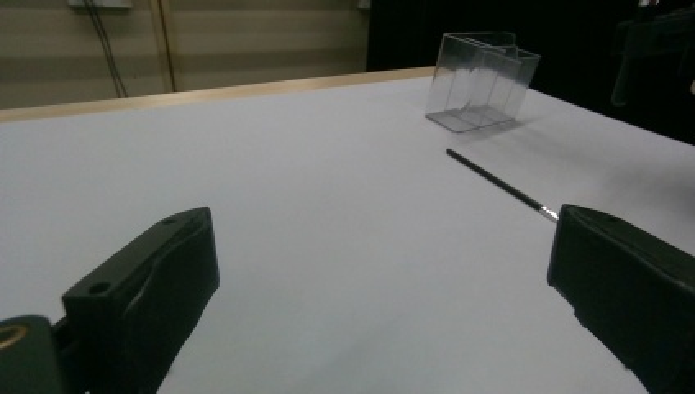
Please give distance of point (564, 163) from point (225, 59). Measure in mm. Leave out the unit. 1432
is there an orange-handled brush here No.
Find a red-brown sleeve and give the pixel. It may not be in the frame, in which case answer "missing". missing
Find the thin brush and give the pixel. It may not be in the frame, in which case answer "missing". (499, 186)
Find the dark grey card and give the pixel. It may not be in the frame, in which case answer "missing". missing
